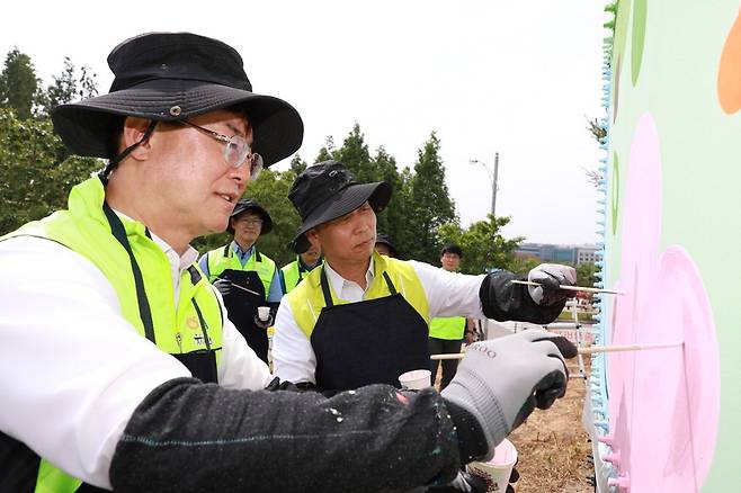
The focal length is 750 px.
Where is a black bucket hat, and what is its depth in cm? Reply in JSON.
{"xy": [176, 96], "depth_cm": 111.7}
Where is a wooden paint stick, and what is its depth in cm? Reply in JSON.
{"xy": [586, 349], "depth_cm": 100.0}
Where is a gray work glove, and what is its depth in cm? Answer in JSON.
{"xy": [510, 381], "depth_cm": 88.0}
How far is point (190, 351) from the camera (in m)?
1.17
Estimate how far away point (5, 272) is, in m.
0.88
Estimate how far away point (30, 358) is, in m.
0.82
